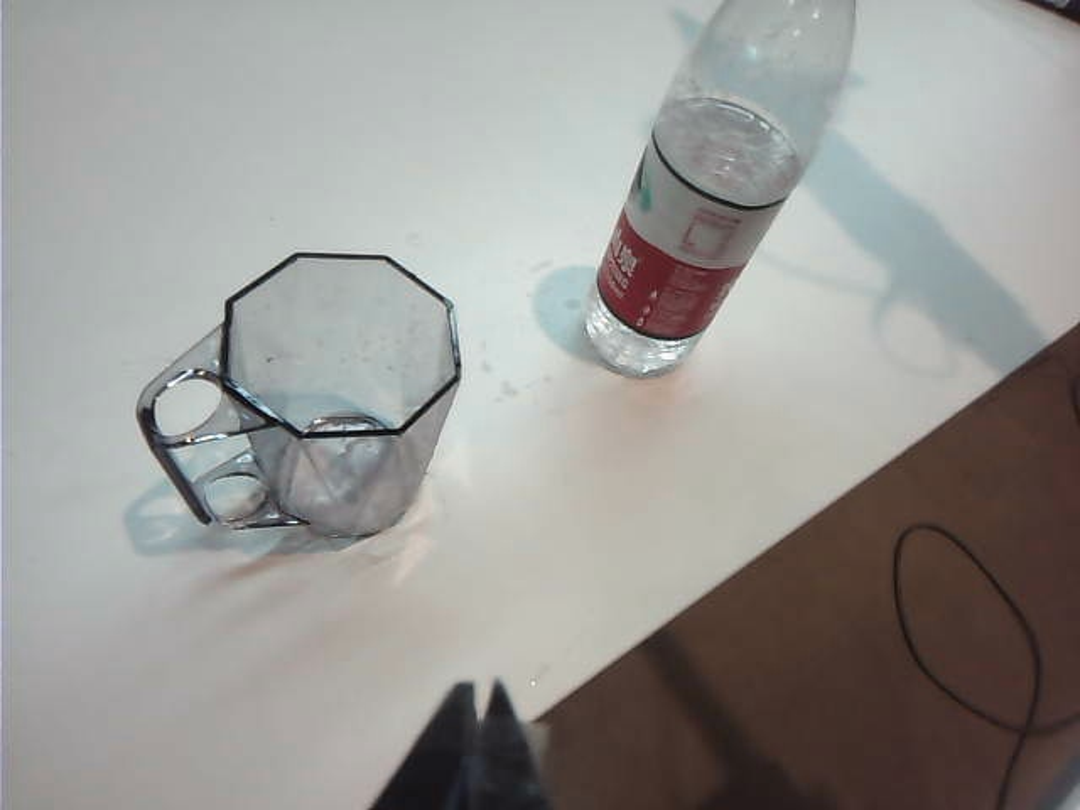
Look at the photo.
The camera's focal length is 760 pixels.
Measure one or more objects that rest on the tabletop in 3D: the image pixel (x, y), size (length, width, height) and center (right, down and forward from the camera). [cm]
- clear plastic mug: [336, 377], [10.4, 7.8, 10.2], [-9.0, 0.4, 30.1] cm

